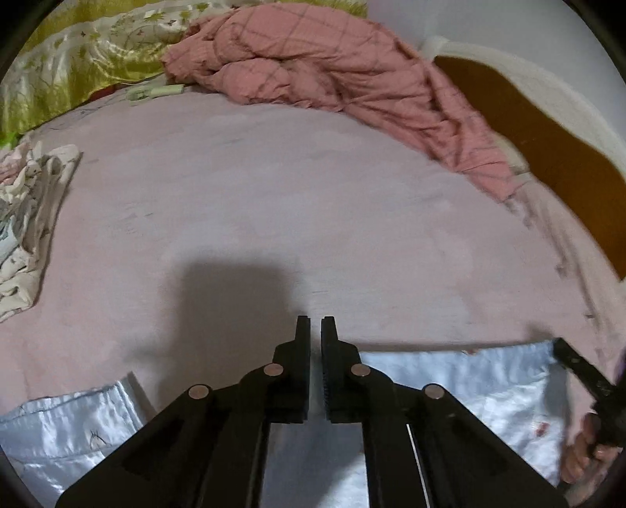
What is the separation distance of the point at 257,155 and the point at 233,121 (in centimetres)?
14.3

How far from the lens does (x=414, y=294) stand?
200 millimetres

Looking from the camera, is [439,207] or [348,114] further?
[348,114]

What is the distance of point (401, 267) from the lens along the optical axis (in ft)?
0.711

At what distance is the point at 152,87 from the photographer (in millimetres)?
423

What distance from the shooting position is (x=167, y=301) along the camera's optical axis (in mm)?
146

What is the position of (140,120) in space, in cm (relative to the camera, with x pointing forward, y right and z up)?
(31.7, -33.2, 27.1)

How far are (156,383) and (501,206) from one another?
2.136ft

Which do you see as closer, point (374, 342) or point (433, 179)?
point (374, 342)

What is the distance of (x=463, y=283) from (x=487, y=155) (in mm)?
423

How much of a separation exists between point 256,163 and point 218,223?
11.6cm

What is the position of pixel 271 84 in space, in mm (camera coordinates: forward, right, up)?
(434, -92, 401)

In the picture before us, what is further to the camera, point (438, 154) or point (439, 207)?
point (438, 154)

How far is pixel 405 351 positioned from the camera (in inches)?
6.46

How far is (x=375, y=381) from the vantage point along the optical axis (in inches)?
2.63

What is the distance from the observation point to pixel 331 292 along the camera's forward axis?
183 millimetres

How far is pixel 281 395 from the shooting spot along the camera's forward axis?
0.065 metres

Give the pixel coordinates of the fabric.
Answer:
[66, 422]
